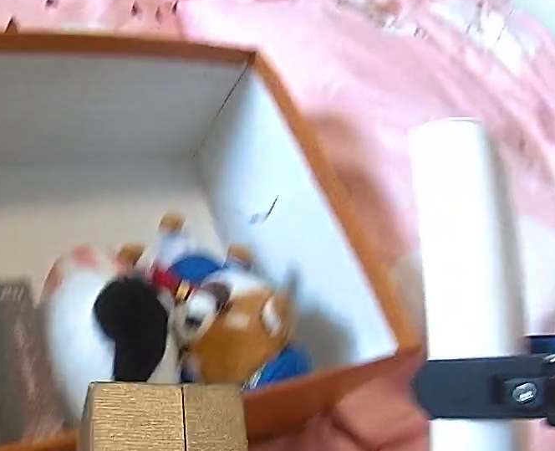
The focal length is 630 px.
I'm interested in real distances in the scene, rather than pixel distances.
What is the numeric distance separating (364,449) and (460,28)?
2.631 feet

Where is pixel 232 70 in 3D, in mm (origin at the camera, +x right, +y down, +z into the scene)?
(-27, -102, 402)

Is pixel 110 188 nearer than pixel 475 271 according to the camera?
No

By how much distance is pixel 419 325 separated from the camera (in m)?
0.37

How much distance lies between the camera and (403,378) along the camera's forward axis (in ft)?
1.27

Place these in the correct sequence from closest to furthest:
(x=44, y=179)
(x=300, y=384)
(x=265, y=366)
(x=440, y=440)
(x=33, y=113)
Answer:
(x=440, y=440) → (x=300, y=384) → (x=265, y=366) → (x=33, y=113) → (x=44, y=179)

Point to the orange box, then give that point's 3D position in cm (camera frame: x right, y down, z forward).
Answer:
(0, 48), at (-14.4, -9.9, 30.3)

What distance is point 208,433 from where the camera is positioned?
0.13 metres

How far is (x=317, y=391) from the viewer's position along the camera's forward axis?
29.0cm

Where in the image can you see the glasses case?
[464, 279]

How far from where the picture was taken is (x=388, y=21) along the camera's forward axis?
815mm

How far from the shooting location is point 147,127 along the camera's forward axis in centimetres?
41.5

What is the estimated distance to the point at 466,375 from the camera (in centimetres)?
18.9

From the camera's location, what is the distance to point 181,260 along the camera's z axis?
1.151 feet

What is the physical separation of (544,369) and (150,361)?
0.536ft

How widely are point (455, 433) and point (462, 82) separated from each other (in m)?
0.49

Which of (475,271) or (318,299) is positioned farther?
(318,299)

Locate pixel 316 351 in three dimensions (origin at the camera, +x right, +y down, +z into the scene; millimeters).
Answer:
(24, 76, 374)

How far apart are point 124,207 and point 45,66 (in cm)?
11.9
